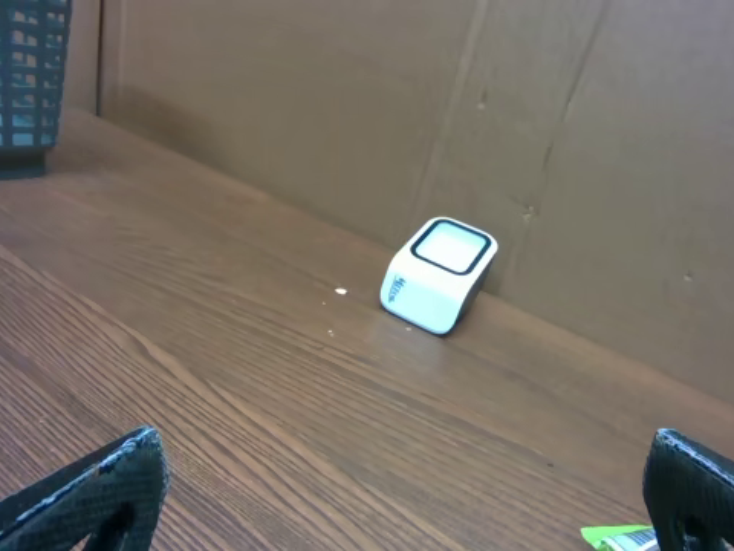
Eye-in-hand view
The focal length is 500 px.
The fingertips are 18.9 cm off the table.
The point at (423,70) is 24.0 cm above the table.
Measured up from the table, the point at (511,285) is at 2.2 cm.
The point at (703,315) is 8.3 cm above the table.
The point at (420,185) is 10.0 cm above the table.
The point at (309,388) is 0.0 cm above the table.
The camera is 25.7 cm above the table.
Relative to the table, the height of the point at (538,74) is 27.2 cm.
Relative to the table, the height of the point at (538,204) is 13.2 cm.
